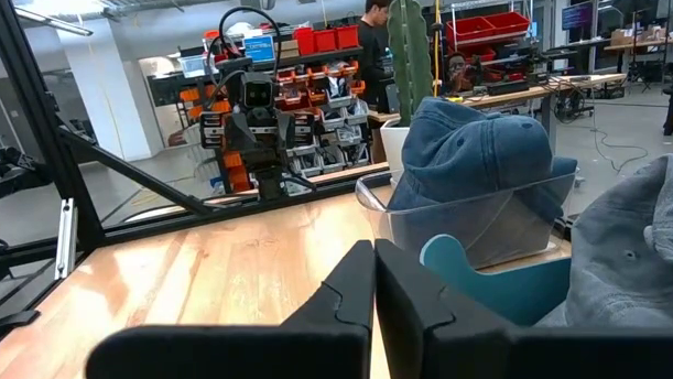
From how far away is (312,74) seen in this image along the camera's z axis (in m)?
2.210

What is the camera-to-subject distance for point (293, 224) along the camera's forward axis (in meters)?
0.659

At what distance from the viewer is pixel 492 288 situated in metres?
0.274

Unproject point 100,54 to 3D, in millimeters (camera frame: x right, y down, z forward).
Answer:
(-3122, -1785, 4672)

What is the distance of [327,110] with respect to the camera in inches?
91.15

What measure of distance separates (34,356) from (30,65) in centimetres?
47.1

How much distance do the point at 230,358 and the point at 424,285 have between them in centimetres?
4.8

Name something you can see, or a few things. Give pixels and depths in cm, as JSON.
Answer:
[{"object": "blue denim hat", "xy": [477, 148], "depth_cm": 36.9}, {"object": "grey hat", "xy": [642, 235], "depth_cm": 23.5}]

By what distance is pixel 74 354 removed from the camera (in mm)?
391

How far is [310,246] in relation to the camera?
0.558 metres

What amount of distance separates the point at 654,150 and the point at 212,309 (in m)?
4.081

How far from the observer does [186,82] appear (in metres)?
2.688

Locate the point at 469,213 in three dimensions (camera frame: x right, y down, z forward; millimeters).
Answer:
(145, 26, 388)

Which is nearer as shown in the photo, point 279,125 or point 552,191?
point 552,191

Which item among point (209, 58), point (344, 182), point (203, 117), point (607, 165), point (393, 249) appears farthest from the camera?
point (607, 165)

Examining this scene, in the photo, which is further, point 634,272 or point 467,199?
point 467,199

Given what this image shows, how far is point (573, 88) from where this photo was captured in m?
2.498

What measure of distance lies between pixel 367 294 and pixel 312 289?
389 millimetres
